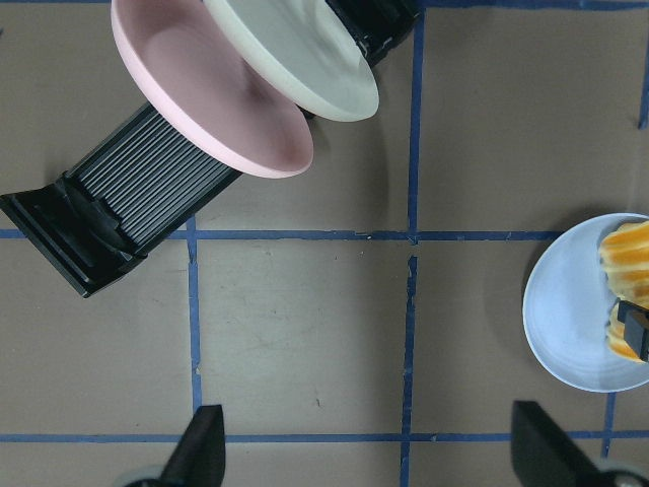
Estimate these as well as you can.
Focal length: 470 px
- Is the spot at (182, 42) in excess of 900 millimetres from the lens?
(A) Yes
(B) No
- B
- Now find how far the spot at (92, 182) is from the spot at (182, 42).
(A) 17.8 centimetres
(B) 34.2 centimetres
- A
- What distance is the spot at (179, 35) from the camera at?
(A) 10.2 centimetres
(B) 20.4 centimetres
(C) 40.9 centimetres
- C
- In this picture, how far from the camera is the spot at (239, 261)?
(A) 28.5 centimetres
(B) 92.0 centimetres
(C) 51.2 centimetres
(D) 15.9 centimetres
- C
